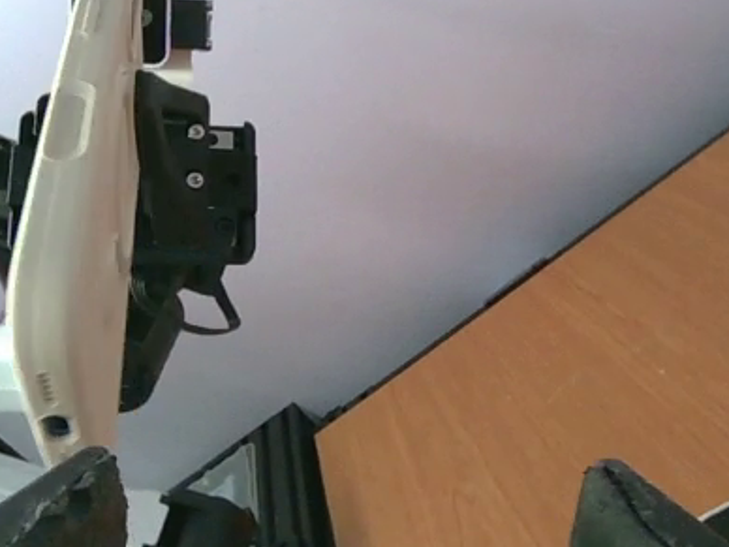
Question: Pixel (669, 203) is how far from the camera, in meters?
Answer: 0.72 m

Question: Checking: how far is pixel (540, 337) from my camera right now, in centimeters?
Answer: 69 cm

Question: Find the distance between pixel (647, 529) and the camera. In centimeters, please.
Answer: 8 cm

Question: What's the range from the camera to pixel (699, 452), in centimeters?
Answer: 50 cm

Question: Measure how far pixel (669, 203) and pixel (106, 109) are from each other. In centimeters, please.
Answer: 65 cm

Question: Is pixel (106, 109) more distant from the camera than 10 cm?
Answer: yes

